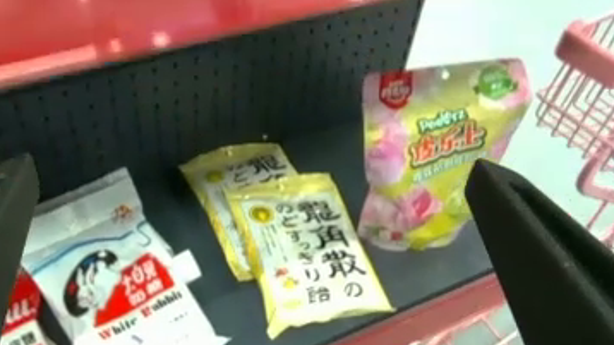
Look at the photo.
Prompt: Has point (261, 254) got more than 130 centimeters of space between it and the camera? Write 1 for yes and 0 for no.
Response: 0

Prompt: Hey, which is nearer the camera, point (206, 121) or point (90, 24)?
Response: Point (90, 24), by the look of it.

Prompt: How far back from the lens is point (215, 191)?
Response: That's 64.2 centimeters.

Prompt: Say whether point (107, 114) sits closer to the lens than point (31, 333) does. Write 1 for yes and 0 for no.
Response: 0

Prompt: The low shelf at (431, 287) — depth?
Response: Somewhere near 61.7 centimeters.

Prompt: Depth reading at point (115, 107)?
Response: About 58.3 centimeters.

